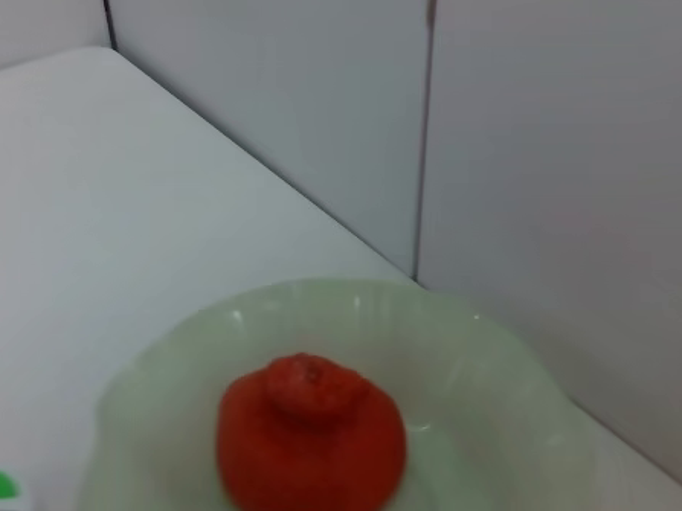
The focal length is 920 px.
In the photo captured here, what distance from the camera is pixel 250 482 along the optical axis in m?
0.399

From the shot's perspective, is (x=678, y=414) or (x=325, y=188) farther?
(x=325, y=188)

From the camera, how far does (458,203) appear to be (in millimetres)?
497

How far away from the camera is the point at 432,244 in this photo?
0.533 m

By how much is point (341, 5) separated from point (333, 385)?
0.222 metres

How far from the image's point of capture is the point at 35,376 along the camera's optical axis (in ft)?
1.632

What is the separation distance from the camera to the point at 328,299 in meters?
0.473

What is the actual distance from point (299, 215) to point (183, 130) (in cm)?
13.8

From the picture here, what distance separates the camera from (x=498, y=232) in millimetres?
479

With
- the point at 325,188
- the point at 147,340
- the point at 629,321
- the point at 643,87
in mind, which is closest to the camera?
the point at 643,87

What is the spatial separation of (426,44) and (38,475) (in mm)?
283

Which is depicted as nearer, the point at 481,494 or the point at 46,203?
the point at 481,494

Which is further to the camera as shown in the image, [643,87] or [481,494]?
[481,494]

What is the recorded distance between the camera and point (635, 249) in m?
0.407

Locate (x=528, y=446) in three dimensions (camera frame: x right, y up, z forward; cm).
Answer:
(9.1, -9.3, 44.5)

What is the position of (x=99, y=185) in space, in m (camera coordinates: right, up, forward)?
(-0.164, 0.048, 0.636)

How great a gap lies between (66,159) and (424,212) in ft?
0.916

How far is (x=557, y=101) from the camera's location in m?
0.407

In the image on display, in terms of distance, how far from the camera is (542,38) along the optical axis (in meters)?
0.400

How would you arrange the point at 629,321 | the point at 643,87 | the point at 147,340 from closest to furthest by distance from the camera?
the point at 643,87 → the point at 629,321 → the point at 147,340

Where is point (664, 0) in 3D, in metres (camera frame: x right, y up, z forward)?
(0.119, 0.093, 0.344)

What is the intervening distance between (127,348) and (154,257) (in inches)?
3.18

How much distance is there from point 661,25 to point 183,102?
0.456 meters
